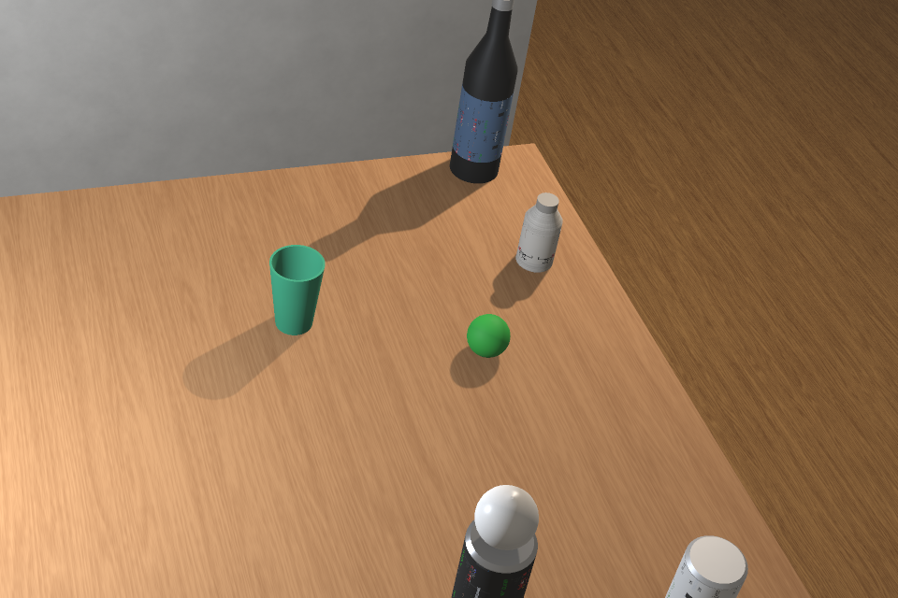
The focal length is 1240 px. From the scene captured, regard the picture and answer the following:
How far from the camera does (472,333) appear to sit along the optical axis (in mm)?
1592

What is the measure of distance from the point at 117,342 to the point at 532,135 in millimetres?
2063

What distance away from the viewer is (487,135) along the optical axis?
1827 mm

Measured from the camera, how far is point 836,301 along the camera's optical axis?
121.82 inches

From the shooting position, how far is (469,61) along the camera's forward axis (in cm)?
177.7

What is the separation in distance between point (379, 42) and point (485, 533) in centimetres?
101.2

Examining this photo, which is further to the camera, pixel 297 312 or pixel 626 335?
pixel 626 335

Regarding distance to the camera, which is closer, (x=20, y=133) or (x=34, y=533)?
(x=34, y=533)

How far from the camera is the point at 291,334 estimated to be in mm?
1605

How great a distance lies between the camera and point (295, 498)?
1.419 metres

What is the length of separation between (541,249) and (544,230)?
0.116 feet

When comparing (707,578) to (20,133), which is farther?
(20,133)

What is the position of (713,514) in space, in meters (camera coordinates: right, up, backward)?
(0.314, -0.257, -1.479)

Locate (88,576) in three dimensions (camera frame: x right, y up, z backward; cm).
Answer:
(-38.1, -29.4, -131.1)

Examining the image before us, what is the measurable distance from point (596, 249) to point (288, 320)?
0.486 metres

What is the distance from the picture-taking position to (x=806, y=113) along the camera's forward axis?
3709 mm

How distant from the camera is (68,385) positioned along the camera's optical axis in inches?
58.99
